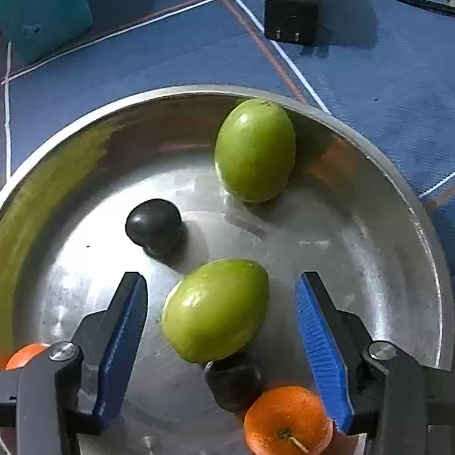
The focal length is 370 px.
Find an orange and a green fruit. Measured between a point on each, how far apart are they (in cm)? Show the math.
Orange: at (288, 429), depth ≈ 12.3 cm
Green fruit: at (214, 312), depth ≈ 14.2 cm
Difference across the image ≈ 5.5 cm
Depth difference = 14.2 − 12.3 = 1.9 cm
Straight-line distance = √(difference across the image² + depth difference²) = √(5.5² + 1.9²) = 5.8 cm
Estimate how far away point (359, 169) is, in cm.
17.5
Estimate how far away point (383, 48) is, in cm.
24.8
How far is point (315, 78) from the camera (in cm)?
23.8
